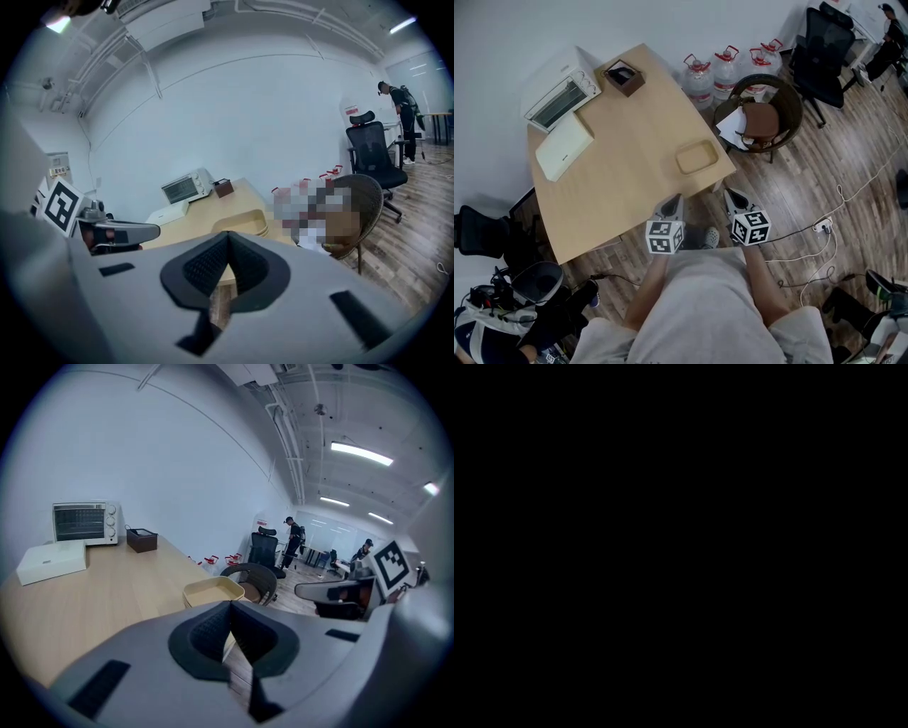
In the real scene, point x=185, y=137 and the containers seen at x=241, y=222 are separated by 1.07 meters, point to point.
Between point x=143, y=127 and the containers seen at x=241, y=222, the one that comes first in depth is the containers seen at x=241, y=222.
The distance between the lens and point x=201, y=172 is 0.99 meters.
Of point x=180, y=109 and point x=246, y=204, the one with the larger depth is point x=180, y=109.
The distance between the lens and point x=188, y=105 is 1.03 meters.
